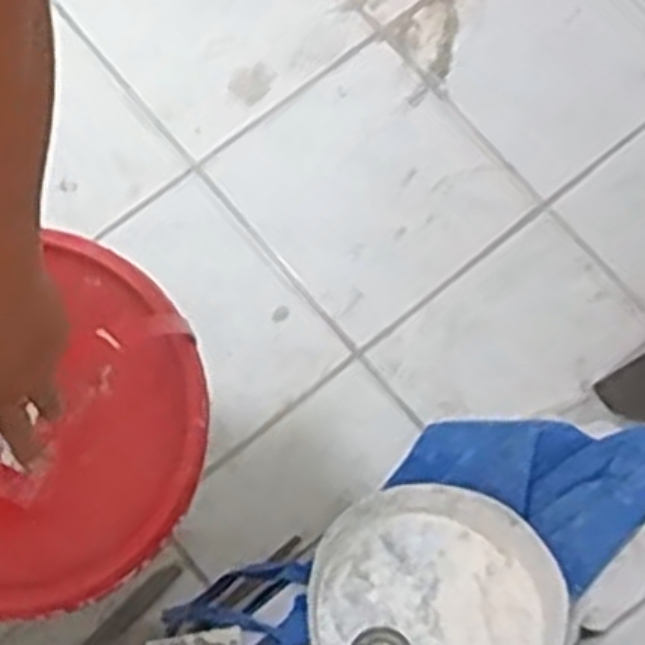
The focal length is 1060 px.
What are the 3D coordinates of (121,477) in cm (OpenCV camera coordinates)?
(-15.7, 12.1, 81.4)

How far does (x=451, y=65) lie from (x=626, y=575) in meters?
0.804

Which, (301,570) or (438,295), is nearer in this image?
(301,570)

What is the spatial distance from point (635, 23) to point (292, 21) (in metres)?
0.460

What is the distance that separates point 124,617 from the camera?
113.0 cm

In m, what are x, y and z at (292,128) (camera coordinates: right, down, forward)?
(-0.040, -0.243, 1.343)

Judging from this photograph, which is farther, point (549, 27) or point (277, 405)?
point (549, 27)

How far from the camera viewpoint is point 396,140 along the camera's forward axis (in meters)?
1.367

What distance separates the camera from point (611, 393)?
1260mm

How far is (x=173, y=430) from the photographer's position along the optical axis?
2.691ft

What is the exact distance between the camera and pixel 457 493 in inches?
31.12

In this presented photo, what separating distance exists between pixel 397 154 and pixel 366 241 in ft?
0.410

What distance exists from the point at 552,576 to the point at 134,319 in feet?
1.203

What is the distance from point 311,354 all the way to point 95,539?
20.45 inches

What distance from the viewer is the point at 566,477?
2.636ft

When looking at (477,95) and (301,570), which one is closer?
(301,570)

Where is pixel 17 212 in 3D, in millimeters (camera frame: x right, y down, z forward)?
(-136, -49, 463)

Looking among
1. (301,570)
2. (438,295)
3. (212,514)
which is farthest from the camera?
(438,295)

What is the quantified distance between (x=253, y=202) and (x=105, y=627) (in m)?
0.531

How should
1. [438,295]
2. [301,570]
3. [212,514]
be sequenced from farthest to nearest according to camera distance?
[438,295], [212,514], [301,570]

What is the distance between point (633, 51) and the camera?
1.467 metres

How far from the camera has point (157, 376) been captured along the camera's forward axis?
2.733 feet

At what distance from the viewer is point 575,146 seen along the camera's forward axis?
1.394 meters
